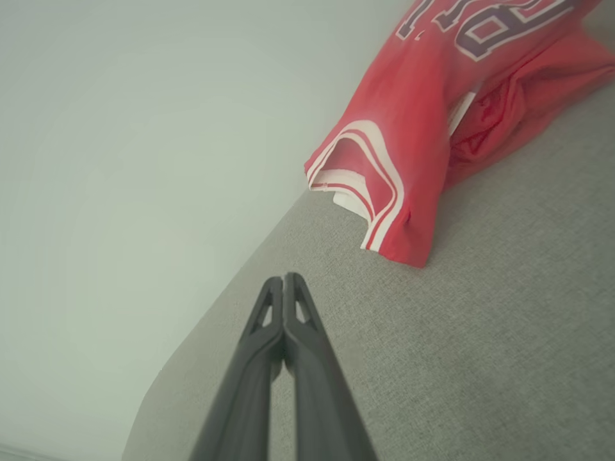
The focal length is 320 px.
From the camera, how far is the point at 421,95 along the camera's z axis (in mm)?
219

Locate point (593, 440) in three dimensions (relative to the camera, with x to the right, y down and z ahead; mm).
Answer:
(108, 79, 117)

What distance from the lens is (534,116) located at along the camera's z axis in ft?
0.714

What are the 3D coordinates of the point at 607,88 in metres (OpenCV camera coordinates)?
(0.175, -0.083, 0.197)

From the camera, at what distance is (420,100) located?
0.719 ft

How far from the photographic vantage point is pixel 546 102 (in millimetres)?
213

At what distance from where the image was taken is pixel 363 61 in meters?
0.576

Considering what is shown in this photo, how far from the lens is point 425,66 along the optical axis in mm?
223

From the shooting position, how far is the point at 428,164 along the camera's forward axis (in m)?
0.214

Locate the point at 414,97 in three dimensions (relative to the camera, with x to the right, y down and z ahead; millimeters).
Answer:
(70, -88, 221)

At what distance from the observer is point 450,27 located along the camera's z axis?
22.9cm

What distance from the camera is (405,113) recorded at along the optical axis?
22.1cm
